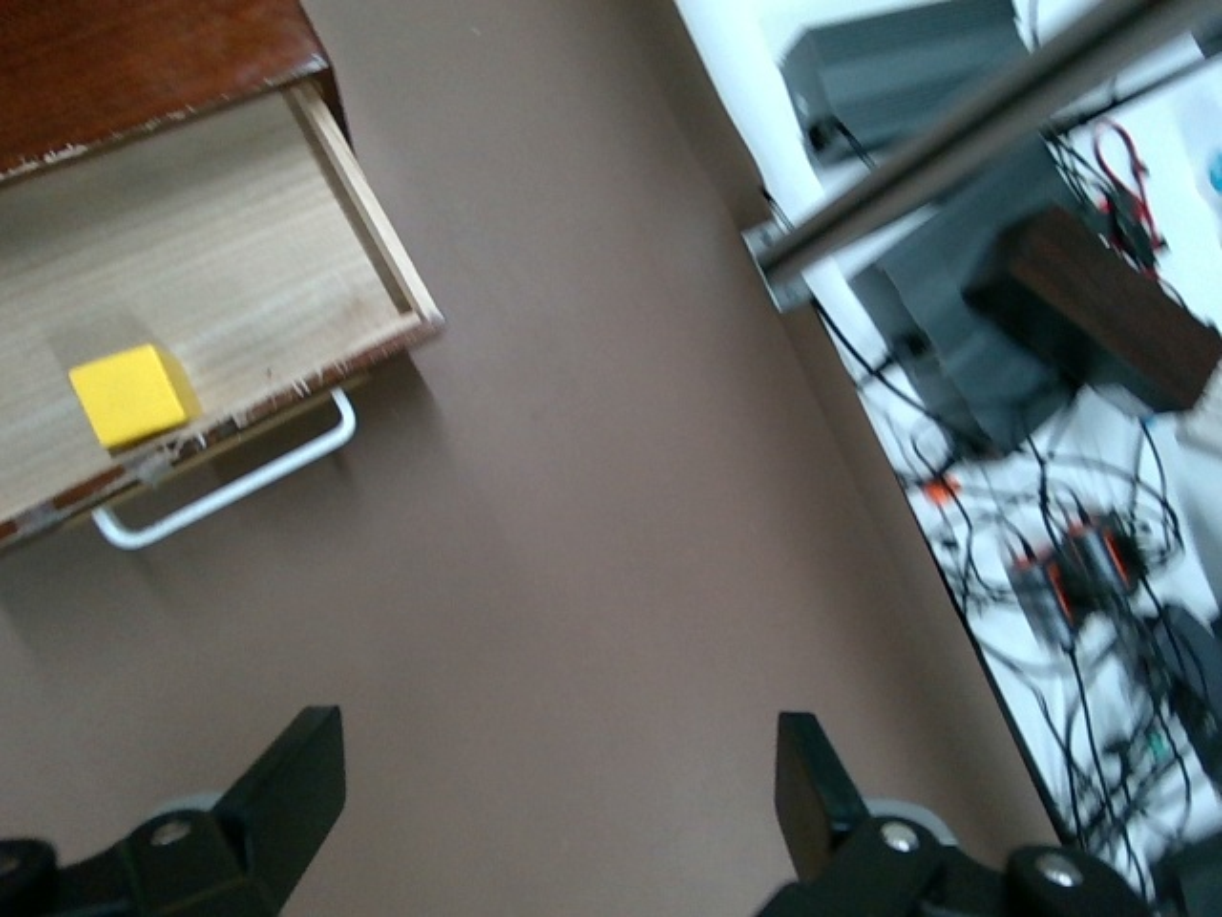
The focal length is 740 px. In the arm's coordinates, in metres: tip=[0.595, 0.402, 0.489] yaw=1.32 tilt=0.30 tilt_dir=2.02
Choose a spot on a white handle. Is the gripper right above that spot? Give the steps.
White handle: pixel (117, 533)
Where the gripper would land: (465, 574)
Gap right in the image ≈ -0.219 m
Gap up in the image ≈ 0.040 m
Image right, in the arm's axes = (cos(yaw), sin(yaw)) = (cos(1.32), sin(1.32)) = (0.248, 0.969)
Image up, in the arm's axes = (-sin(yaw), cos(yaw)) = (-0.969, 0.248)
Move = gap right · image right + gap up · image up = -0.219 · (0.248, 0.969) + 0.040 · (-0.969, 0.248) = (-0.093, -0.202) m
Goal = tip + move = (0.595, 0.402) + (-0.093, -0.202) = (0.502, 0.200) m
Length of the move = √((-0.093)² + (-0.202)²) = 0.222 m
Lined up (within 0.02 m)? 0.222 ≥ 0.02, so no
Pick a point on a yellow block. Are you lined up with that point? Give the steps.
Yellow block: pixel (138, 396)
Where the gripper would land: (465, 574)
Gap right in the image ≈ -0.198 m
Gap up in the image ≈ 0.122 m
Image right, in the arm's axes = (cos(yaw), sin(yaw)) = (cos(1.32), sin(1.32)) = (0.248, 0.969)
Image up, in the arm's axes = (-sin(yaw), cos(yaw)) = (-0.969, 0.248)
Move = gap right · image right + gap up · image up = -0.198 · (0.248, 0.969) + 0.122 · (-0.969, 0.248) = (-0.167, -0.162) m
Goal = tip + move = (0.595, 0.402) + (-0.167, -0.162) = (0.428, 0.240) m
Length of the move = √((-0.167)² + (-0.162)²) = 0.233 m
Lined up (within 0.02 m)? 0.233 ≥ 0.02, so no
